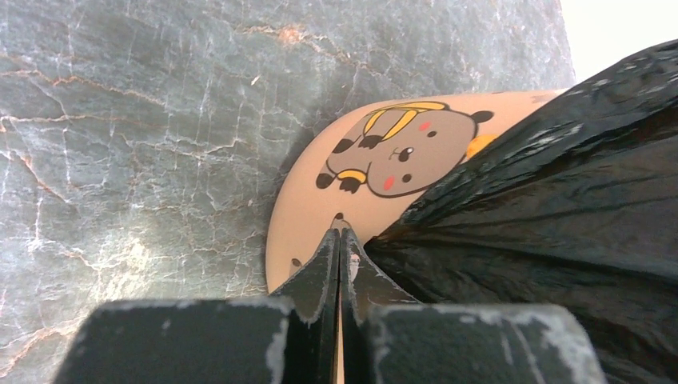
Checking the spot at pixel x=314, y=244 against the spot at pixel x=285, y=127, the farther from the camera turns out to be the spot at pixel x=285, y=127.
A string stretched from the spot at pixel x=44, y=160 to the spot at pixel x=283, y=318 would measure 6.3 in.
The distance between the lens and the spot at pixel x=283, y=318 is 1.3 in.
